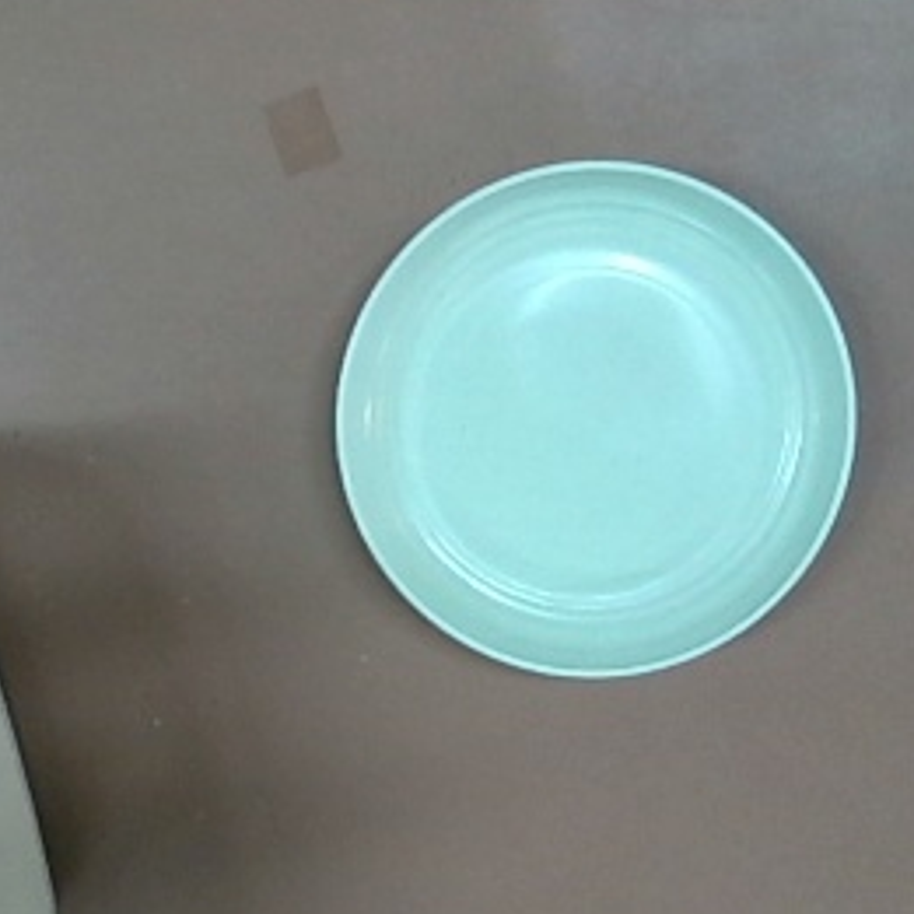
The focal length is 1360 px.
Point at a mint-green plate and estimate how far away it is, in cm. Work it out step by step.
Location: (597, 400)
Edge pixels: (337, 418), (852, 418)
Size in pixels = 852 - 337 = 515 px
Physical size ≈ 19.9 cm
Depth = focal length * physical size / size in pixels = 1360 * 19.9 / 515 = 52.6 cm
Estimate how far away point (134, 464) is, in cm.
55.9
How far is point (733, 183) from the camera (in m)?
0.528
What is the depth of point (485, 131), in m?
0.530
